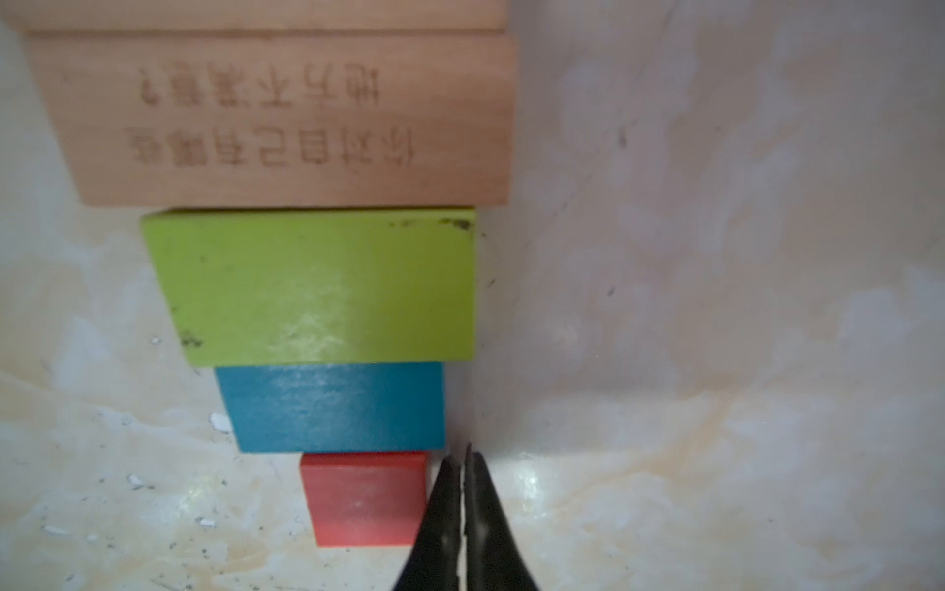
**If y counts upward from the bottom of the image, does max(y of the red cube at column 365, row 491, y of the yellow-green bar) equal the y of the red cube at column 365, row 491?
(A) no (B) yes**
A

**Suppose someone pokes the yellow-green bar so it slides left in the picture; does it go toward the centre or away from the centre of the frame?
(A) away from the centre (B) toward the centre**
A

**If the photo is cropped starting at the upper edge, would the yellow-green bar be removed before the red cube at column 365, row 491?
(A) yes (B) no**
A

